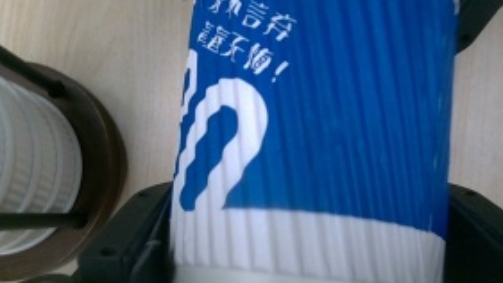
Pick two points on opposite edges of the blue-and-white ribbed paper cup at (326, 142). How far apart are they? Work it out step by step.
Real span ≈ 4.8 cm
Opposite edges: (181, 135), (447, 149)
Span in pixels = √((447 − 181)² + (149 − 135)²) = 266 px
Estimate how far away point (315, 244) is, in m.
0.062
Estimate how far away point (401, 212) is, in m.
0.065
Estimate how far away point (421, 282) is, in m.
0.067
